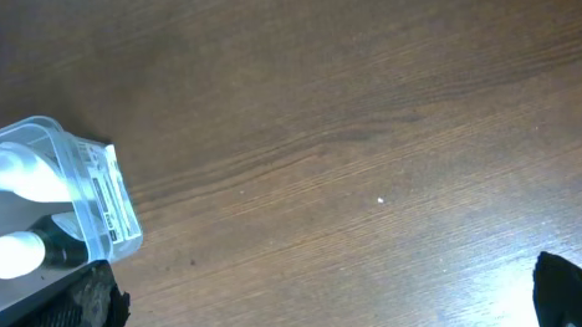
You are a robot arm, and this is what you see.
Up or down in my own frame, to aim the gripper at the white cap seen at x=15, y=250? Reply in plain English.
For pointing at the white cap seen at x=15, y=250, the required vertical shift in the gripper frame is down.
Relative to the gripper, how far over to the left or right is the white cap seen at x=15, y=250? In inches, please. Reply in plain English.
The side offset from the fingertips to the white cap seen at x=15, y=250 works out to 8.3 in to the left.
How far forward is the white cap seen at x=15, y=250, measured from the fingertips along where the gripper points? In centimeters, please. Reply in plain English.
In the pointing direction, the distance still to close between the jaws and the white cap seen at x=15, y=250 is 15.2 cm.
